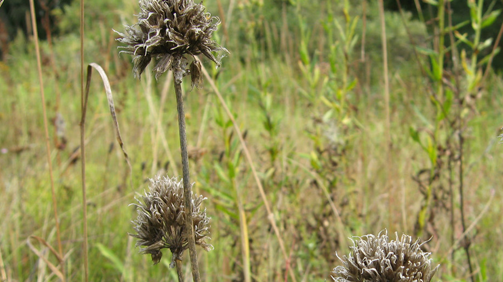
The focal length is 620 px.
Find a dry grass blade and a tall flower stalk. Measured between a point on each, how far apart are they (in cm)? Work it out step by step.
Dry grass blade: at (110, 109), depth ≈ 20.4 cm
Tall flower stalk: at (175, 239), depth ≈ 19.9 cm
Offset across the image ≈ 4.8 cm
Depth offset = 20.4 - 19.9 = 0.5 cm
Distance = √(offset across the image² + depth offset²) = √(4.8² + 0.5²) = 4.8 cm
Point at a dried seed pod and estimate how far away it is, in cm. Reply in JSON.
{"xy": [381, 280], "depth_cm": 18.7}
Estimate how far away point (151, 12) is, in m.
0.187
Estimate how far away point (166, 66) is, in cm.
18.4
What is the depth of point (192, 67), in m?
0.189
